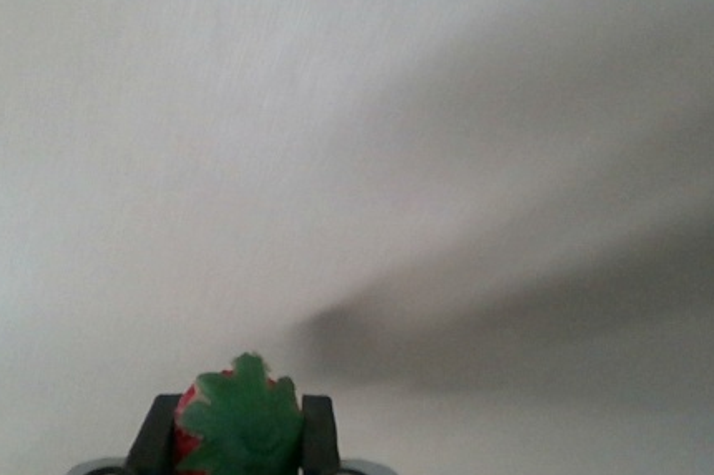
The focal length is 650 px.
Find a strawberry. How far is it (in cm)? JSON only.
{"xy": [236, 440], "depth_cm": 13.7}
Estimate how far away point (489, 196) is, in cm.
17.5
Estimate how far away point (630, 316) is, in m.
0.171
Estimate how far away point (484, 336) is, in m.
0.185
